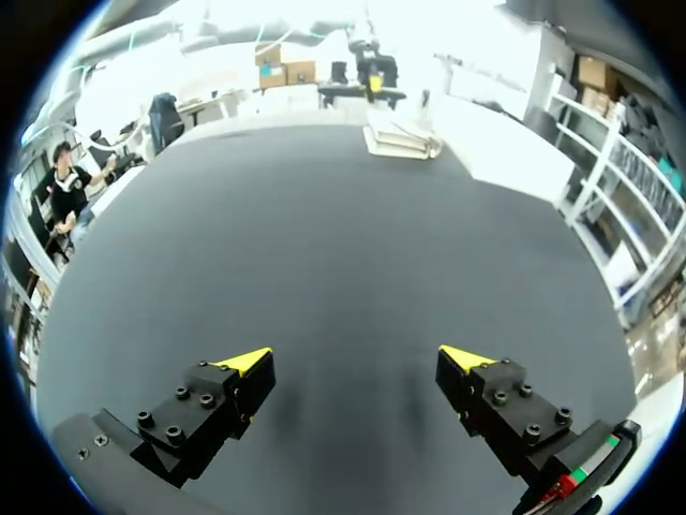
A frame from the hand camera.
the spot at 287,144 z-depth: 48 cm
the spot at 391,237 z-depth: 29 cm
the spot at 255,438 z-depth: 14 cm
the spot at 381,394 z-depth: 17 cm
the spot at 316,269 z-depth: 25 cm
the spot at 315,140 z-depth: 50 cm
